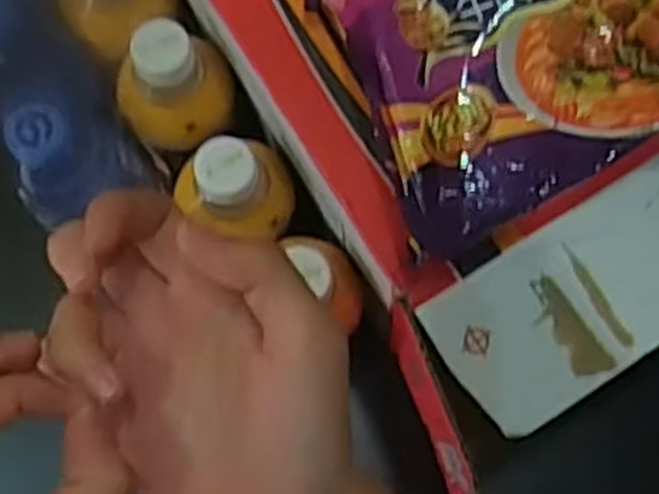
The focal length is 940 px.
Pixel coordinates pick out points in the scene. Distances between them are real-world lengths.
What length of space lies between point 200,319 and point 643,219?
0.703 ft

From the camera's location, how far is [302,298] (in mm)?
282

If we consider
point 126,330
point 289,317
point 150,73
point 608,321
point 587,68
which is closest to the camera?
point 289,317

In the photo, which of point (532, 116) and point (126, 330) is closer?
point (126, 330)

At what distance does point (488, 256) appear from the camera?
1.330 ft

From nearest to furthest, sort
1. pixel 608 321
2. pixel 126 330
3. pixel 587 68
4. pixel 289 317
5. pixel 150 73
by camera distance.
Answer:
pixel 289 317, pixel 126 330, pixel 587 68, pixel 608 321, pixel 150 73

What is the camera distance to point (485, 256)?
1.329 ft

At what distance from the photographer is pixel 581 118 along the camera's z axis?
0.37m

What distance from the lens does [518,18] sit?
37.5cm

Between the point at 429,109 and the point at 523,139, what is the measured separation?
4.0 centimetres

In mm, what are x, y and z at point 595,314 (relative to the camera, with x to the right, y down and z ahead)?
(116, 29, 406)

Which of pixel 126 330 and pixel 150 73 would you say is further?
pixel 150 73

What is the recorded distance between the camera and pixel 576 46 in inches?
14.62

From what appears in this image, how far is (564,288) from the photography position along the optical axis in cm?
40.6

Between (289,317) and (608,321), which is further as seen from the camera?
(608,321)

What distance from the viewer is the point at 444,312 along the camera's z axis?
1.317 feet

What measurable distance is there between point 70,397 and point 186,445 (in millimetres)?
42

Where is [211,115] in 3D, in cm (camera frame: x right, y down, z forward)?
(-6.3, -7.1, 51.1)

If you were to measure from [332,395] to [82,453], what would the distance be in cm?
7.5

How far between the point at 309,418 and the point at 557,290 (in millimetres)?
164

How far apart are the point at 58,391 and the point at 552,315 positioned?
216mm

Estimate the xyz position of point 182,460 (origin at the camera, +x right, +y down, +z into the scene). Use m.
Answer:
(-0.047, 0.069, 0.308)

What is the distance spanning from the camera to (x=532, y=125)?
1.217ft
